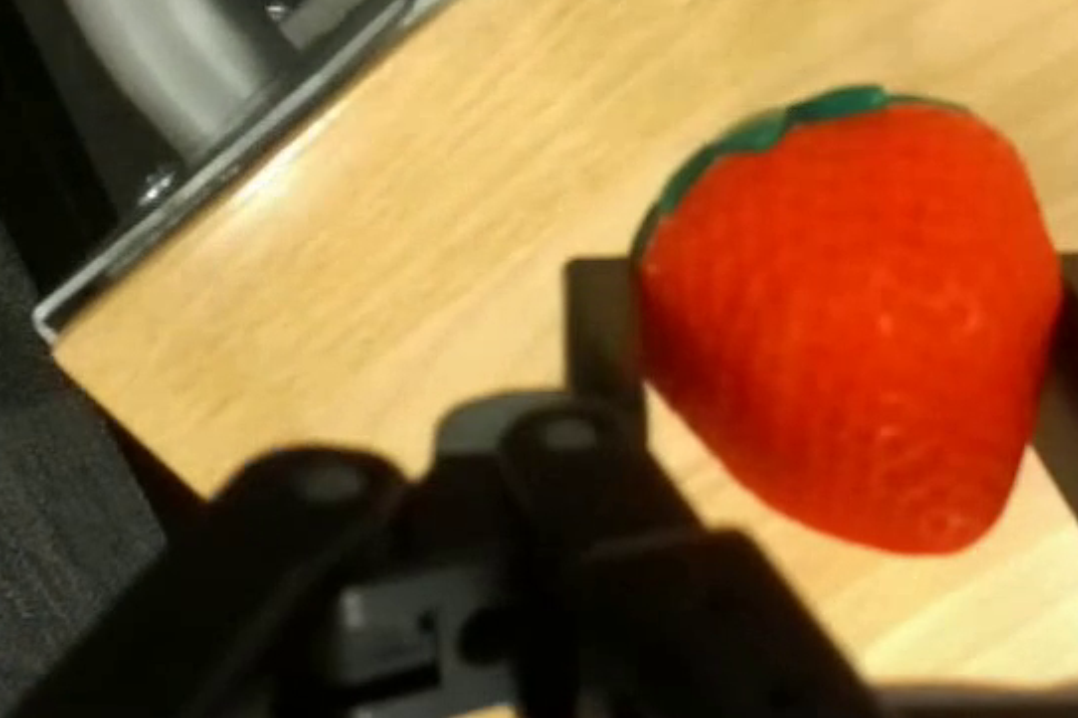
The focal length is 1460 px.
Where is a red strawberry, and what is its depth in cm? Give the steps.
Position in the image: (842, 245)
Endpoints: (792, 516), (890, 96)
Apparent size = √((890 − 792)² + (516 − 96)²) = 431 px
Actual size ≈ 4.7 cm
Depth = focal length × actual size / apparent size = 1460 × 4.7 / 431 = 15.9 cm
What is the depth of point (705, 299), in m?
0.153
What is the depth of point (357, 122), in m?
0.198
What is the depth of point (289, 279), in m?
0.210
